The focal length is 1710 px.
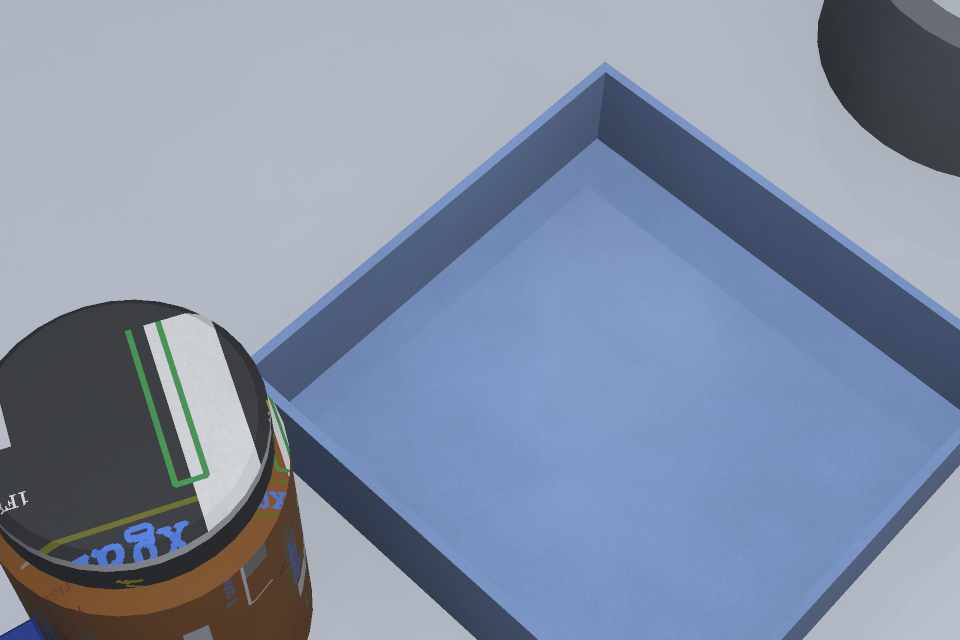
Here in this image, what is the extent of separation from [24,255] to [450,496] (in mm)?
133

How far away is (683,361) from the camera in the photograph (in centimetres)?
43.6

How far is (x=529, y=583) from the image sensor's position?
404mm

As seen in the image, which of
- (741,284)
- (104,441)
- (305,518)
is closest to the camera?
(104,441)

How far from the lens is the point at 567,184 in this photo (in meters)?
0.465

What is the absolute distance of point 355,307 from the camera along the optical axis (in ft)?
1.385

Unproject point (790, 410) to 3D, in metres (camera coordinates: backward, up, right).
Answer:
(-0.429, -0.023, 0.078)

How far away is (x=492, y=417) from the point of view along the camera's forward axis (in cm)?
42.7

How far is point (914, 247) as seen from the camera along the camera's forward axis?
46.0 cm

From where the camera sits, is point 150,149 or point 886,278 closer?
point 886,278

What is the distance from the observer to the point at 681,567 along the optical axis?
407 millimetres

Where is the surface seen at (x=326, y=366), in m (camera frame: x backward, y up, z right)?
(-0.431, -0.012, -0.039)

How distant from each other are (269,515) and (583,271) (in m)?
0.149

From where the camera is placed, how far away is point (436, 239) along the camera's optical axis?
0.434m

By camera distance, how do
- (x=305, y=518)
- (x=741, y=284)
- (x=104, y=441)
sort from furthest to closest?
(x=741, y=284)
(x=305, y=518)
(x=104, y=441)

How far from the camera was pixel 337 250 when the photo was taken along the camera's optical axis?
0.455m

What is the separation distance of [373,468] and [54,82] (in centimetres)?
15.4

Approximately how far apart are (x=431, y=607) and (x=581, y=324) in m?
0.085

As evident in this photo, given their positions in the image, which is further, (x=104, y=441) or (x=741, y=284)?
(x=741, y=284)

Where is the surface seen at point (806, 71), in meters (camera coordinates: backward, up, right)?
(-0.491, 0.071, 0.094)

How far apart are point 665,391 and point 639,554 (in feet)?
0.149

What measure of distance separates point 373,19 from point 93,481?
0.225 meters
